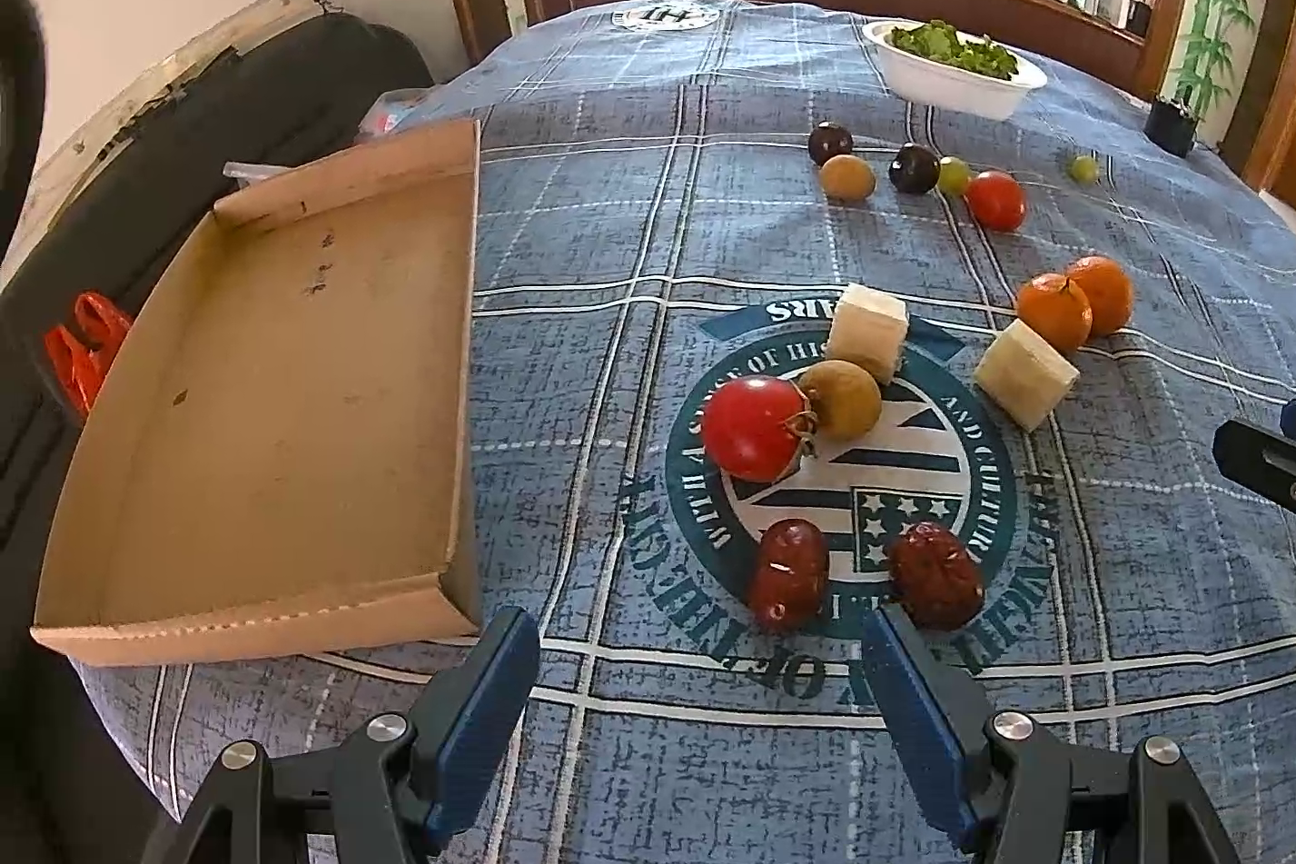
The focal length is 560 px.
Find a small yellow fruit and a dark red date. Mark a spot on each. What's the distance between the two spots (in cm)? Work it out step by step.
Small yellow fruit: at (845, 397), depth ≈ 16.9 cm
Dark red date: at (789, 577), depth ≈ 14.2 cm
Gap in the image plane ≈ 5.5 cm
Depth gap = 16.9 − 14.2 = 2.7 cm
Straight-line distance = √(gap in the image plane² + depth gap²) = √(5.5² + 2.7²) = 6.1 cm
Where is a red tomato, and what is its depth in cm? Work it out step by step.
Pixel: (754, 417)
Opposite edges: (730, 475), (777, 377)
Apparent span = √((777 − 730)² + (475 − 377)²) = 109 px
Real span ≈ 3.2 cm
Depth = focal length × real span / apparent span = 560 × 3.2 / 109 = 16.4 cm
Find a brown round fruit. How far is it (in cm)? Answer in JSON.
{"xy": [845, 179], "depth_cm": 25.4}
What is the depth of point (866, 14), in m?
0.638
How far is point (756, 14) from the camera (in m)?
0.493
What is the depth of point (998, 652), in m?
0.141
